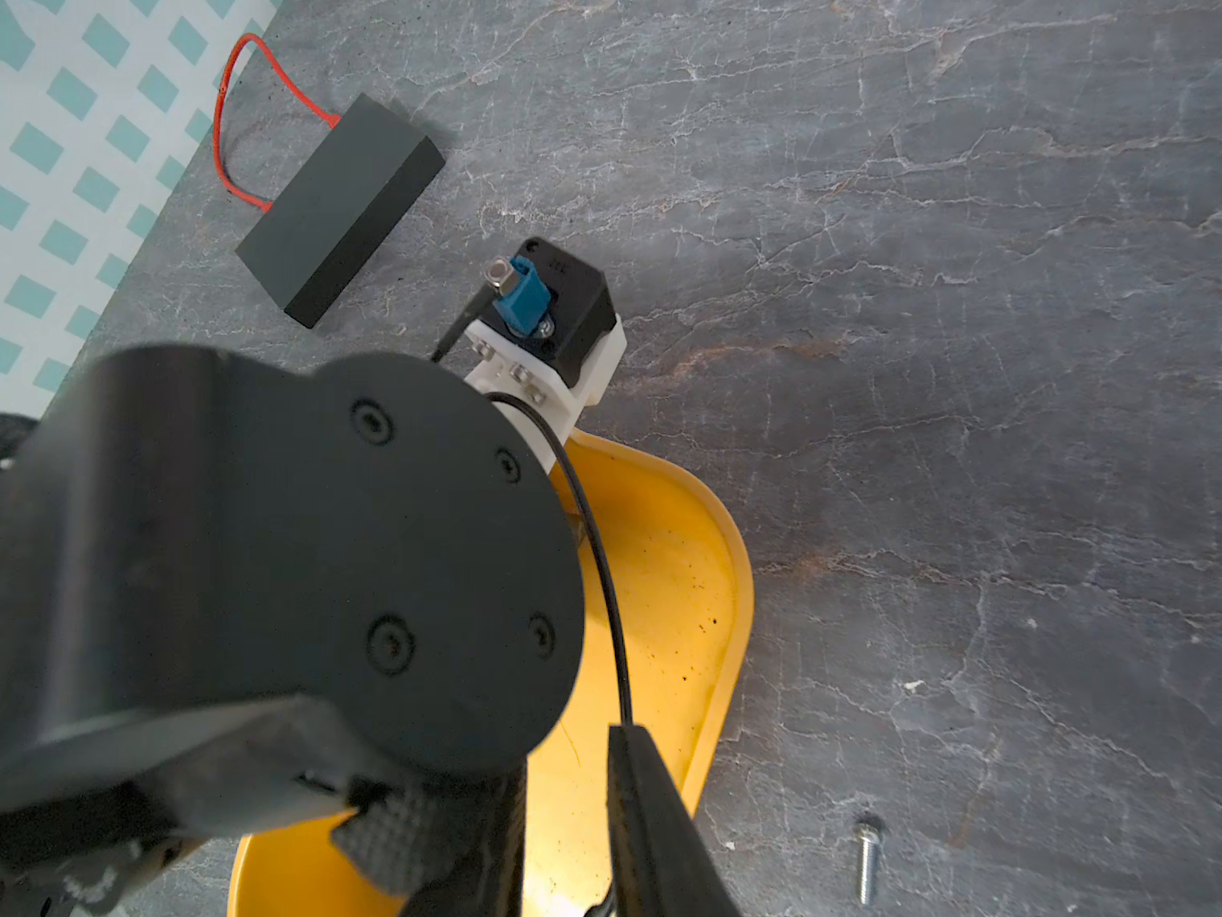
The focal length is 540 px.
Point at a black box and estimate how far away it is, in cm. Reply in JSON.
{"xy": [377, 158], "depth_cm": 40.4}
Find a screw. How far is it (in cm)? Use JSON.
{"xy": [870, 832], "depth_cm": 20.3}
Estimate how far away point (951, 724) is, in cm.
20.5
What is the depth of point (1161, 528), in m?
0.200
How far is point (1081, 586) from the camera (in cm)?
20.3
